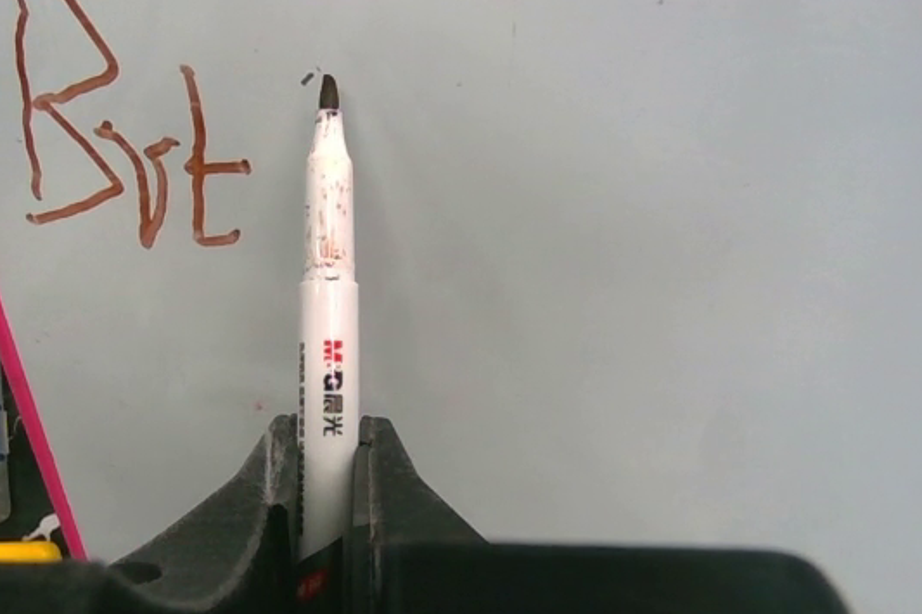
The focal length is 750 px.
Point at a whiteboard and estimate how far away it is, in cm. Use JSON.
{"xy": [730, 177], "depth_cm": 13.8}
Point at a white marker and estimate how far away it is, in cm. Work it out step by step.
Location: (327, 281)
Edges: (328, 75), (328, 545)
Apparent span = 545 - 75 = 470 px
True span ≈ 8.0 cm
Depth = focal length · true span / apparent span = 750 · 8.0 / 470 = 12.8 cm
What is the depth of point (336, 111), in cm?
12.8
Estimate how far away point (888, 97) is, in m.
0.129
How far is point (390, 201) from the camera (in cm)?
14.5
